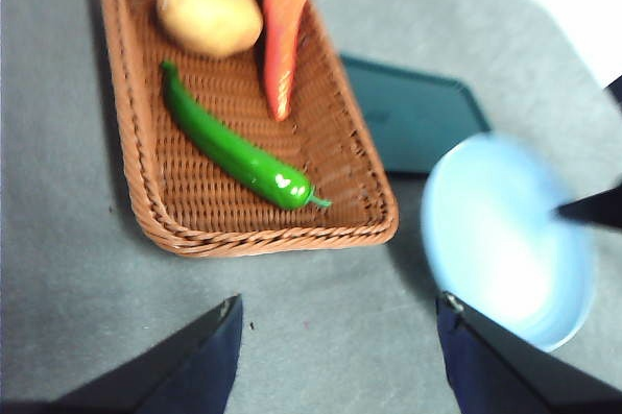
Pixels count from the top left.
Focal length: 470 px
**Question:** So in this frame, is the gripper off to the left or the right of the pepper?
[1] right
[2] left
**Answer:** [1]

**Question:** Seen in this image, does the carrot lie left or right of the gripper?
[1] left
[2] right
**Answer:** [1]

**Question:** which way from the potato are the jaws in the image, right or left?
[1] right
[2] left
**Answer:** [1]

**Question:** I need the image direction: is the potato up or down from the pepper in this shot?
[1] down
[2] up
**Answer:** [2]

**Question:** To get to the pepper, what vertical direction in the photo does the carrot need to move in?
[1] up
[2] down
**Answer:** [2]

